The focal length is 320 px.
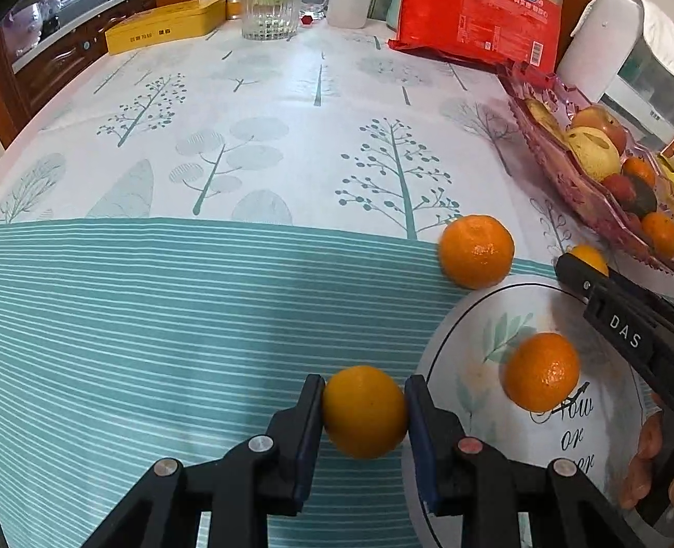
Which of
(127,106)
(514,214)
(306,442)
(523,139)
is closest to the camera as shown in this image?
(306,442)

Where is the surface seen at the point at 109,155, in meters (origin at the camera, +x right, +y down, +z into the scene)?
(-0.183, -0.099, 0.195)

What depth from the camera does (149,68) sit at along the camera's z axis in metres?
0.28

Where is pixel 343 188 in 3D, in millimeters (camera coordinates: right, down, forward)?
(3, -53, 194)

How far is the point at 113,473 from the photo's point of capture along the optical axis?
0.10m

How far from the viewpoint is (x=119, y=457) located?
10.3 cm

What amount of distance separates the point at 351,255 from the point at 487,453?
12.3 centimetres

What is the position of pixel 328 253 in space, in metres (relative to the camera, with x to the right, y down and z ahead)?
(-0.004, -0.011, 0.169)

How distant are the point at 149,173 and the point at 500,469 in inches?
9.57

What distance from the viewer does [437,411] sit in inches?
3.36

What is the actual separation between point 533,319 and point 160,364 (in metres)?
0.20

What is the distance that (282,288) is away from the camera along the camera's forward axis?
156 mm

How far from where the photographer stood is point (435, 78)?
1.023ft

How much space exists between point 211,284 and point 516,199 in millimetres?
221

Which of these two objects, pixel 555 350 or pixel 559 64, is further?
pixel 559 64

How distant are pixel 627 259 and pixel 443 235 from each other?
229mm

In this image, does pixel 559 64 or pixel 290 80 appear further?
pixel 559 64

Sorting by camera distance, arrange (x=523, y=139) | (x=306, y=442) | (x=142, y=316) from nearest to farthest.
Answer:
(x=306, y=442)
(x=142, y=316)
(x=523, y=139)

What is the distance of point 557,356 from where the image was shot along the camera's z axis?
11.4cm

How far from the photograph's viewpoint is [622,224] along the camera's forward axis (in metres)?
0.13

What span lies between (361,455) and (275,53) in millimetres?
387

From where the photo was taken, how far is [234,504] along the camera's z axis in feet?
0.16

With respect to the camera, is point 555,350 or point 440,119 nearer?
point 555,350
